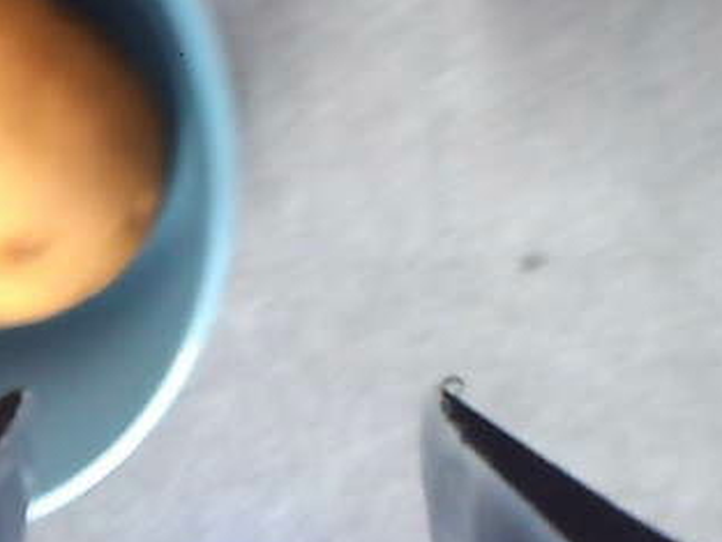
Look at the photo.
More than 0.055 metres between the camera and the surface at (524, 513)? yes
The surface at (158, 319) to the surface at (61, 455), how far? 0.027 metres
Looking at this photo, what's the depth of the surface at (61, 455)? 0.166 metres
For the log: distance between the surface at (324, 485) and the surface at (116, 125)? 0.098 metres
